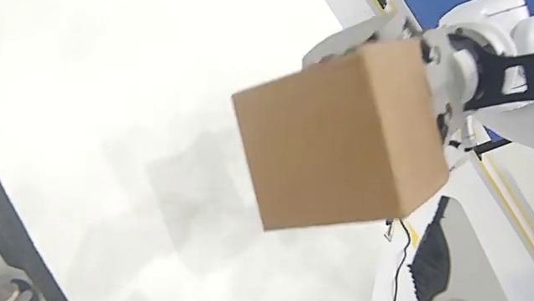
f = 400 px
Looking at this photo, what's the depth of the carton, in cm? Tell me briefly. The carton is at a depth of 18.9 centimeters.
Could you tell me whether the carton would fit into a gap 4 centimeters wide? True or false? False.
